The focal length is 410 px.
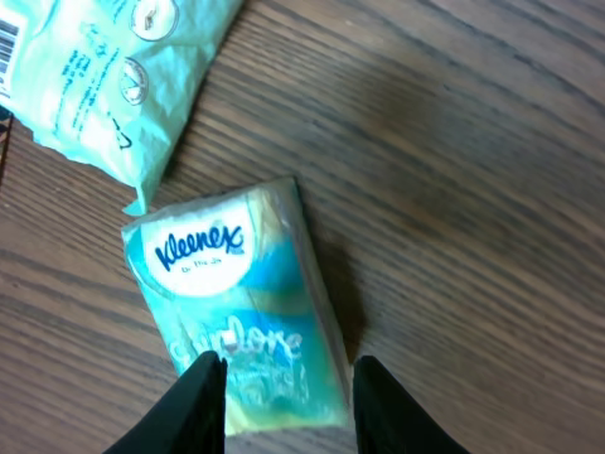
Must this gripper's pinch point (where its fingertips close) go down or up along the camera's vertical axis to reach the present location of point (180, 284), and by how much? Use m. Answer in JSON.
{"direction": "up", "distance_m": 0.018}

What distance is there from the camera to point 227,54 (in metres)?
0.127

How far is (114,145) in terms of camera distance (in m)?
0.119

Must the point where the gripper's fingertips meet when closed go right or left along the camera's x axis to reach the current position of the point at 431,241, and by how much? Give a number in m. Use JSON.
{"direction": "right", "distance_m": 0.042}

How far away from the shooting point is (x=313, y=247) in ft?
0.443

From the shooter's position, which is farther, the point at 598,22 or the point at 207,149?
the point at 207,149

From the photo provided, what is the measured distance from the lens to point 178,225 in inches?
4.53

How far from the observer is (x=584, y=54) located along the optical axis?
0.108m

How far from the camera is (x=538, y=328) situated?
129mm

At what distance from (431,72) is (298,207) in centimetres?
5.5

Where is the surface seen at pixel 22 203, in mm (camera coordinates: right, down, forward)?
(-111, -9, 159)

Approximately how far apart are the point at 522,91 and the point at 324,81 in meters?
0.056

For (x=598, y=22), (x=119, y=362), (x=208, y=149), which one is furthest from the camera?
(x=119, y=362)

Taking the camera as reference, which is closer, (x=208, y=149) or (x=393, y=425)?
(x=393, y=425)

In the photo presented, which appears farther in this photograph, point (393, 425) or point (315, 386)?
point (315, 386)

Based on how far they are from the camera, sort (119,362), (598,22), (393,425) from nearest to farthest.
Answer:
(393,425)
(598,22)
(119,362)

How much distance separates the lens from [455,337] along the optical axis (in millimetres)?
135

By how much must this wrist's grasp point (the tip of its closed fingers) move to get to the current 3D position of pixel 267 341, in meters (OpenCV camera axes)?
(-0.009, -0.002, 0.021)

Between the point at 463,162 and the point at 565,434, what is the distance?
9.8 cm

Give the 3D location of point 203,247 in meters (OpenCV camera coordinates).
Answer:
(-0.027, 0.006, 0.113)

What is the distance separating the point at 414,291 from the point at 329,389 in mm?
41

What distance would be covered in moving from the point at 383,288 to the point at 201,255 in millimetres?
61

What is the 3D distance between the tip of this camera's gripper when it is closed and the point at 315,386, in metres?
0.028

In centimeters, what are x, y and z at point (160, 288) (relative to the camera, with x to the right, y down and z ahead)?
(-4.2, 1.8, 12.0)

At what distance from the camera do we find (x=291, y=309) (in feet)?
0.375

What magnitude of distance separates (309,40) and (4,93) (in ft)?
0.306

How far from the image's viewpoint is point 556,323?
12.7cm
